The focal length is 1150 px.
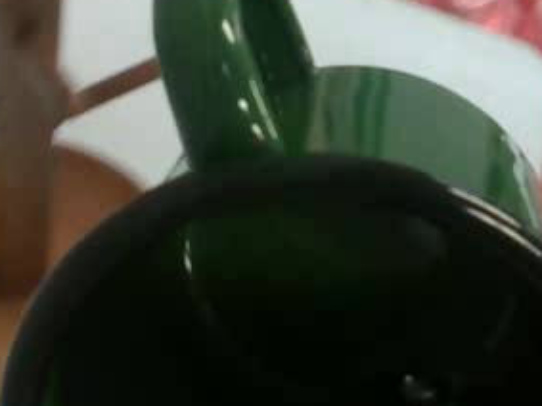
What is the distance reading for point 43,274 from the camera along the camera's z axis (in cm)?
53.1

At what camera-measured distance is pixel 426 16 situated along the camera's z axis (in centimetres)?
70.7

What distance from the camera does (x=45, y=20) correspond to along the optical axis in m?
0.38

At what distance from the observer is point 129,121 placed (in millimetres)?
627

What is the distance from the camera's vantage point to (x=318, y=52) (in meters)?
0.68

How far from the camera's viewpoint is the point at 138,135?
623mm

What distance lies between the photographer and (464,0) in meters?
1.02
